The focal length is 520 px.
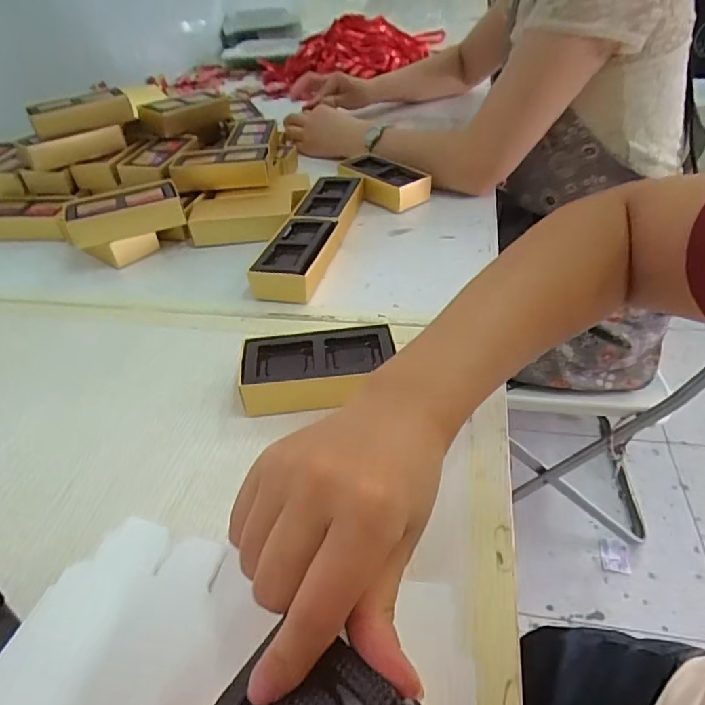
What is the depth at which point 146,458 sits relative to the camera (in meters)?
0.37

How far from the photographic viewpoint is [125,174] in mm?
627

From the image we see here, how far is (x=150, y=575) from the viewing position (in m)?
0.26

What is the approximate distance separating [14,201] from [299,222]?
15.16 inches

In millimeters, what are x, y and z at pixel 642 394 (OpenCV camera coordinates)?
(432, 63, 779)

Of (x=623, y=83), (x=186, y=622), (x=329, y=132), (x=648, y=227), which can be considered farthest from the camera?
(x=329, y=132)

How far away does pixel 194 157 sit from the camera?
2.122 feet

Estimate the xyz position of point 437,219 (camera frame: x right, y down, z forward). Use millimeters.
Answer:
(97, -152, 595)

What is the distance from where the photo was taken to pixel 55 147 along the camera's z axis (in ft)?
2.08

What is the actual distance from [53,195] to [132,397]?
0.40 m

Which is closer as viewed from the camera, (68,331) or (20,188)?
(68,331)

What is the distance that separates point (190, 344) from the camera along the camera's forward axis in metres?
0.45

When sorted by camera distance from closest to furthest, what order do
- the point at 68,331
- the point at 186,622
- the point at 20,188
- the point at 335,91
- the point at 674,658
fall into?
1. the point at 186,622
2. the point at 674,658
3. the point at 68,331
4. the point at 20,188
5. the point at 335,91

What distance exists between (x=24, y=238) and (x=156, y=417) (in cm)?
38.1

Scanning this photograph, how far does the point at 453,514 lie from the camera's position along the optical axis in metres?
0.30

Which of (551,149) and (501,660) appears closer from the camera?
(501,660)

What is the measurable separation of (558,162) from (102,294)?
22.60 inches

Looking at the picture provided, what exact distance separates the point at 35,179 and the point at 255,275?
0.38m

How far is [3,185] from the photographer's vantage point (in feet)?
2.13

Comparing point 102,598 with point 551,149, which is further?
point 551,149

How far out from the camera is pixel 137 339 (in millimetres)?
461

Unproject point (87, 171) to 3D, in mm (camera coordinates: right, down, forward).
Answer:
(-332, -226, 654)

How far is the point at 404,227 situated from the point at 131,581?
45.3cm
